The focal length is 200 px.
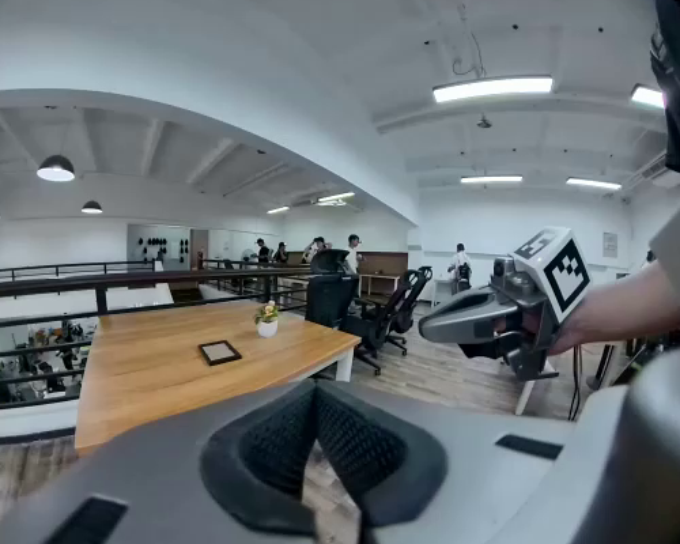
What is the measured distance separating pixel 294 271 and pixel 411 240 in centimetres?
445.9

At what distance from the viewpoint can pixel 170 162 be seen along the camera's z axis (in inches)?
142.77

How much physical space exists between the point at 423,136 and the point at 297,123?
9.025 ft

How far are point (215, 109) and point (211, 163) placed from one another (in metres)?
3.603

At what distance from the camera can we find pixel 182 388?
38.7 cm

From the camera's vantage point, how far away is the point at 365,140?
303.9 cm

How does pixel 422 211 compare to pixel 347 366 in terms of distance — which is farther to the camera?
pixel 422 211

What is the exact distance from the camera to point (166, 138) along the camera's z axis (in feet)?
9.248

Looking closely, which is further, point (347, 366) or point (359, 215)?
point (359, 215)

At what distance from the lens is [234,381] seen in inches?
18.59

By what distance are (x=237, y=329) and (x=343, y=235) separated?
18.110 ft

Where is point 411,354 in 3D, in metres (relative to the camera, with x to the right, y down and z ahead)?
(0.922, 1.027, 2.457)

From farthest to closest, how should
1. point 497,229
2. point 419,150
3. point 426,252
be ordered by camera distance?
point 426,252, point 497,229, point 419,150

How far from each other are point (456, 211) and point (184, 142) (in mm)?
6476

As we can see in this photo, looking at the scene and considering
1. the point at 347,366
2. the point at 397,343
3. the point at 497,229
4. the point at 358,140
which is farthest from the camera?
the point at 497,229

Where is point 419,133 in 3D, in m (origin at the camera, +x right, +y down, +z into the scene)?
(1.525, -2.544, 3.376)

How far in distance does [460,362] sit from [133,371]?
293.7cm

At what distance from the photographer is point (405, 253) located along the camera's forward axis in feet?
18.853

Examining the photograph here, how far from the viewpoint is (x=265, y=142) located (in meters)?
1.623

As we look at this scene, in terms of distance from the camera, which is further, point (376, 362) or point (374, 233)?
point (374, 233)

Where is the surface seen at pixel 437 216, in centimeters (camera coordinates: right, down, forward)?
(258.3, -145.6, 521.8)

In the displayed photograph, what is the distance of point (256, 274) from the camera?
1645 millimetres

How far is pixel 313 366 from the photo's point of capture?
2.142 feet
